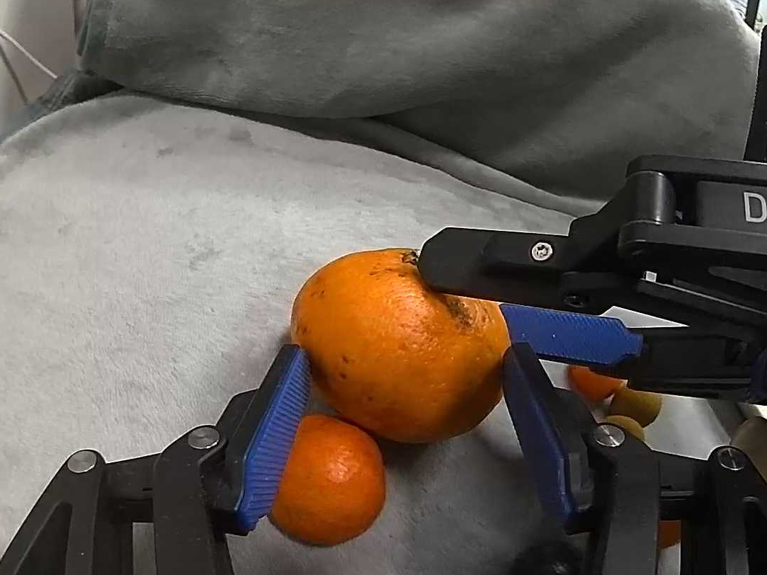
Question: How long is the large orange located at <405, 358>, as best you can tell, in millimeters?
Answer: 67 millimeters

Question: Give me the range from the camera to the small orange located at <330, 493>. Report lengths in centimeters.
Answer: 10.1 centimeters

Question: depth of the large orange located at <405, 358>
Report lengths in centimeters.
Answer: 11.1 centimeters

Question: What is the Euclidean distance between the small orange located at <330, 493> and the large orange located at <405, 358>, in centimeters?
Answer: 4.3 centimeters

